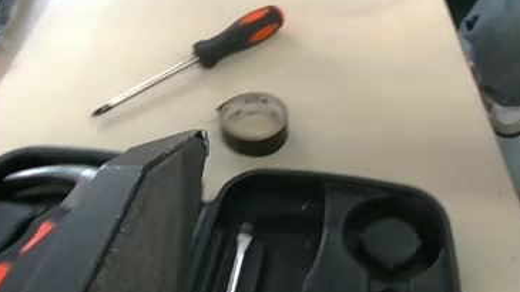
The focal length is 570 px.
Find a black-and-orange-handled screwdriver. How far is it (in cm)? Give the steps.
Pixel: (257, 26)
Opposite edges: (105, 102), (282, 14)
Size in the image = √((282 - 105)² + (102 - 14)²) = 198 px
True size ≈ 15.4 cm
Distance from the camera = focal length · true size / size in the image = 570 · 15.4 / 198 = 44.3 cm
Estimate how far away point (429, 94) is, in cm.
43.5
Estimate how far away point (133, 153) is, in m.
0.085
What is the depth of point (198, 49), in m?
0.429
